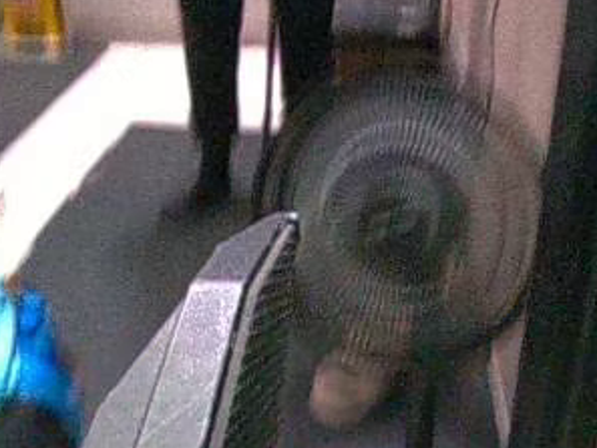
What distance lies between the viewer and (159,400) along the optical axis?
7.9cm

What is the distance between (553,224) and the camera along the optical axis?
531 millimetres

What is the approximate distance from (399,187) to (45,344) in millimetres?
395

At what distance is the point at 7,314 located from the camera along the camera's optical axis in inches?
23.01

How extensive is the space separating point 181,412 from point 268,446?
0.019 meters

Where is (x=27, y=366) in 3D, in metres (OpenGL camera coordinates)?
(-0.181, -0.095, -0.584)

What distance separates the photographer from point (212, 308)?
0.286ft

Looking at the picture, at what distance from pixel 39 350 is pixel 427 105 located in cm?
45.3

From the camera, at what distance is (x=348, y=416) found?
1.200 meters

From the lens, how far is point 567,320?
1.771ft

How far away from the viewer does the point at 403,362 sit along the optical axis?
857 millimetres

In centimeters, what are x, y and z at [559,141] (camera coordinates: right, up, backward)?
(17.6, 5.4, -52.3)

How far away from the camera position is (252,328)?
0.284 feet

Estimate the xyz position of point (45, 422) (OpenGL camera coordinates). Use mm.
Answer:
(-167, -132, -581)

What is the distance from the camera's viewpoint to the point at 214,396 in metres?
0.078
